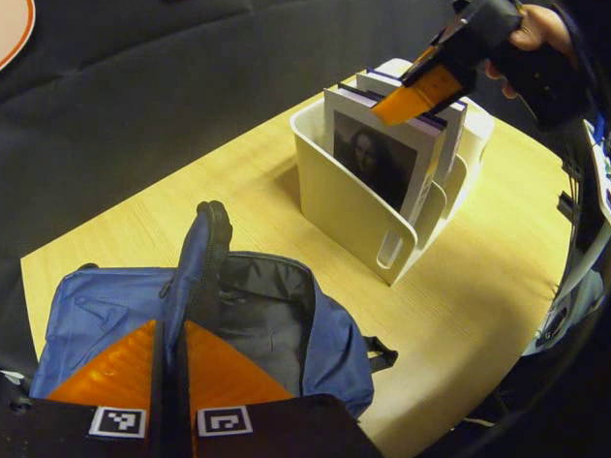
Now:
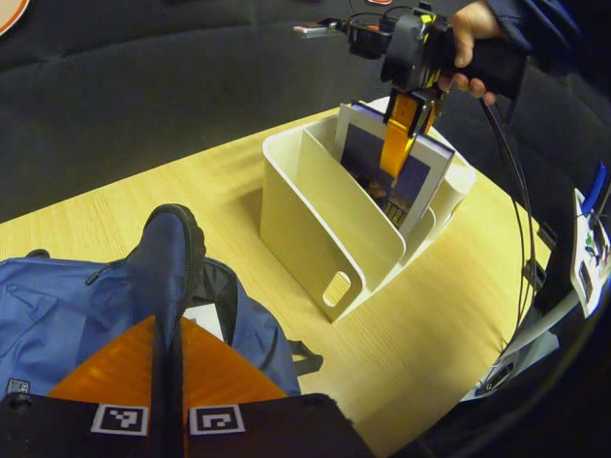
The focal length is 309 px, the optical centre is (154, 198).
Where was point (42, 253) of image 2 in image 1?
[92, 266]
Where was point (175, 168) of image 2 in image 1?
[206, 163]
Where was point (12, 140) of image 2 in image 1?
[43, 159]
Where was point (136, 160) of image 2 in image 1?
[167, 161]
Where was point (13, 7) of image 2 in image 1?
[20, 28]
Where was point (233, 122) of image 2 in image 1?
[252, 109]
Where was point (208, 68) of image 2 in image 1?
[218, 60]
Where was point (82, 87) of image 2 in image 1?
[103, 97]
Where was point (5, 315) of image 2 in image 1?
[74, 327]
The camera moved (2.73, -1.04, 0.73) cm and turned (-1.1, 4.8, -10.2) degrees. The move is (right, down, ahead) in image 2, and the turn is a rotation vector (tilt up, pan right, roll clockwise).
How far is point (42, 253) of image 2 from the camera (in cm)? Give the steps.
In image 1: (92, 266)
Lens distortion: too large to triangulate
Estimated depth ≈ 57.4 cm
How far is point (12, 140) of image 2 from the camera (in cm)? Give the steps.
In image 1: (43, 159)
Lens distortion: too large to triangulate
Estimated depth ≈ 49.5 cm
